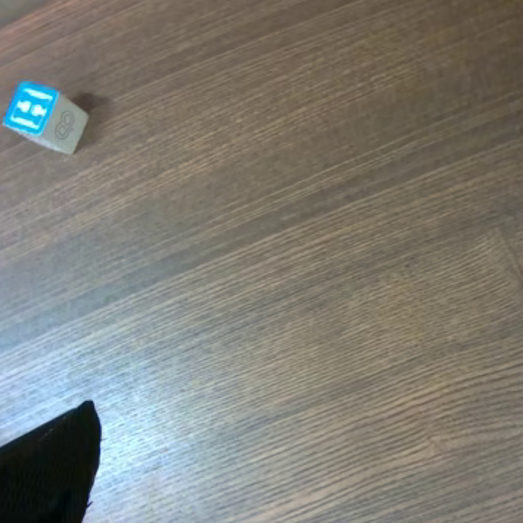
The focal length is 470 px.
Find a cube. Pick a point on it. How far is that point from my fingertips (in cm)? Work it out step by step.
Where the fingertips would meet: pixel (325, 433), depth ~ 9.5 cm
Cube: pixel (45, 116), depth ~ 28.5 cm
Ahead = object depth - fingertip depth = 28.5 - 9.5 = 19.0 cm
Right of the fingertips ~ -17.1 cm
Down from the fingertips ~ -12.2 cm
Straight-line distance = sqrt(ahead**2 + right**2 + down**2) = sqrt(19.0**2 + (-17.1)**2 + (-12.2)**2) = 28.3 cm
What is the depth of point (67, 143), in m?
0.307
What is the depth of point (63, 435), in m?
0.083
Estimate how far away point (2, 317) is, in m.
0.297
